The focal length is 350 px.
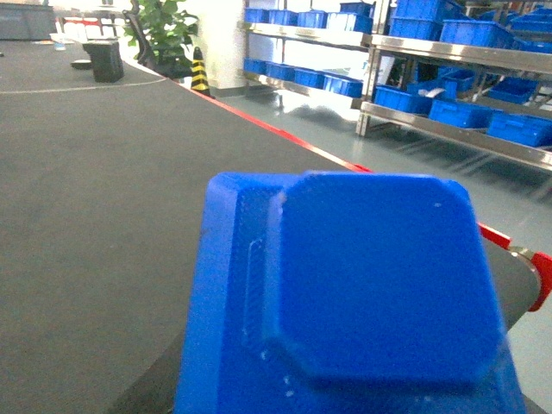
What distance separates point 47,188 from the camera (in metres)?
0.58

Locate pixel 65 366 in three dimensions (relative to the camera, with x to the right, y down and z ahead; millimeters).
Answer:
(-191, 133, 301)

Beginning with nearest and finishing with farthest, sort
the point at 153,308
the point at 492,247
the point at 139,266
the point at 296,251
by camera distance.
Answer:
the point at 296,251 → the point at 153,308 → the point at 139,266 → the point at 492,247

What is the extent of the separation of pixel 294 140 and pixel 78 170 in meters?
0.47

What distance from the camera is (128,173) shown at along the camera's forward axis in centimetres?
65.0

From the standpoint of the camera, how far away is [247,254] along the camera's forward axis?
65 mm

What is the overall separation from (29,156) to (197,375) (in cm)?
82.2

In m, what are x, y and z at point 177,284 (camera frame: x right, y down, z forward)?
(-0.122, 0.079, 0.397)

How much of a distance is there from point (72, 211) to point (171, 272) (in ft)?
0.74

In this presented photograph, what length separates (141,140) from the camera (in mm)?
808

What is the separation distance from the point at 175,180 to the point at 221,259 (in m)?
0.60

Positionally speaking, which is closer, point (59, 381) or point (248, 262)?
point (248, 262)

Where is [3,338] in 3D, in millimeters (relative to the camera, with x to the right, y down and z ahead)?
(-261, 115, 322)

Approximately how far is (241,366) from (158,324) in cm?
32.4

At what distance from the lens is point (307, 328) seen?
2.21 inches

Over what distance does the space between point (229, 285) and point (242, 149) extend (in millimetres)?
750

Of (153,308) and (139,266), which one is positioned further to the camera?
(139,266)

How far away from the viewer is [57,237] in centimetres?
46.2

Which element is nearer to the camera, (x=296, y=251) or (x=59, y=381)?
(x=296, y=251)

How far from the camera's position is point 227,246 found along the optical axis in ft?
0.22

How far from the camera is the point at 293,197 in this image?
0.211 ft

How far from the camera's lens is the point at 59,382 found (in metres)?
0.29

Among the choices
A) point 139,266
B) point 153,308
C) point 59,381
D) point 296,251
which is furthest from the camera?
point 139,266
